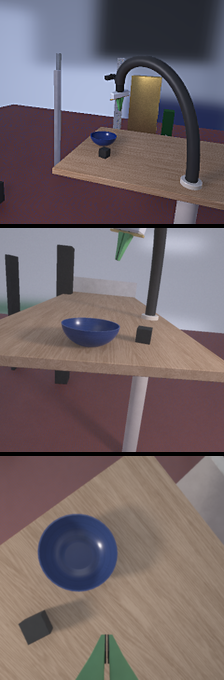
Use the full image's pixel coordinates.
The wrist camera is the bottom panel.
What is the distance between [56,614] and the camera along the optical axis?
1.247ft

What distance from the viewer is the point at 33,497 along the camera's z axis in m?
1.287

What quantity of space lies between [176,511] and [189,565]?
0.516ft

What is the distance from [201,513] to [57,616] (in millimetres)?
1385

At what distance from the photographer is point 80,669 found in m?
0.382

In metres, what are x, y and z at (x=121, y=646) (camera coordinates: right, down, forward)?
(0.023, 0.193, 0.408)

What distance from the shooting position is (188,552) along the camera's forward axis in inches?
18.49

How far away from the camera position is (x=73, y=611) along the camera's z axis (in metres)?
0.389

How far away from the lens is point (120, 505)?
435 millimetres

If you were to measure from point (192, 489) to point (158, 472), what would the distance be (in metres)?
0.969

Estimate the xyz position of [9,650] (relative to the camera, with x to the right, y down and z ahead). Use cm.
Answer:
(-22.2, 18.0, 35.3)

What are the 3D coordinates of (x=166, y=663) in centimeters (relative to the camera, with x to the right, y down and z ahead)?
(13.9, 24.6, 43.0)

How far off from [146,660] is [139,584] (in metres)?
0.188

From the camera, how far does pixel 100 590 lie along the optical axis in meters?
0.406

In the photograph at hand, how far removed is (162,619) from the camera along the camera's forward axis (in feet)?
1.435

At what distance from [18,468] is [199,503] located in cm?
143.0

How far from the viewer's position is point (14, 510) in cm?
124.8

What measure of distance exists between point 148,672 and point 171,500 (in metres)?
0.458
